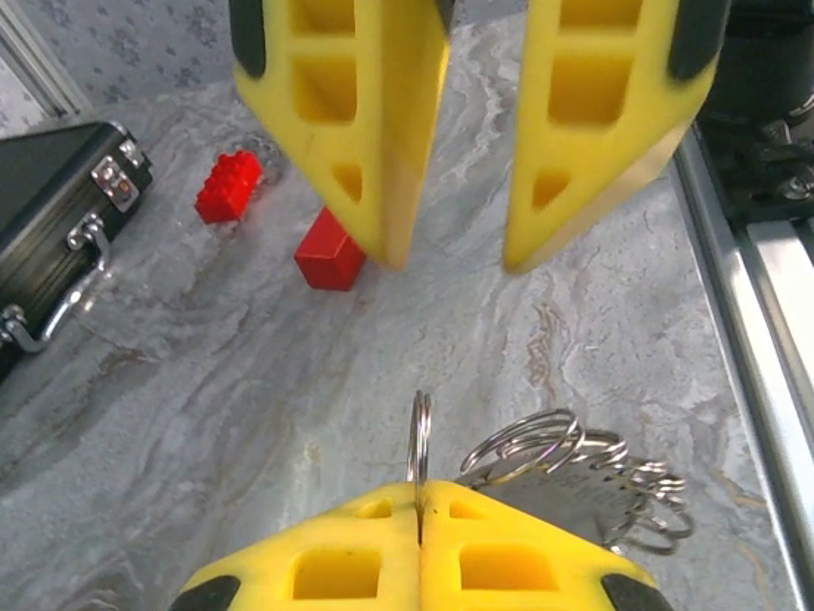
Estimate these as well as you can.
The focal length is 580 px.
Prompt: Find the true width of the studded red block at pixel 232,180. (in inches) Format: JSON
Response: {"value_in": 1.4}

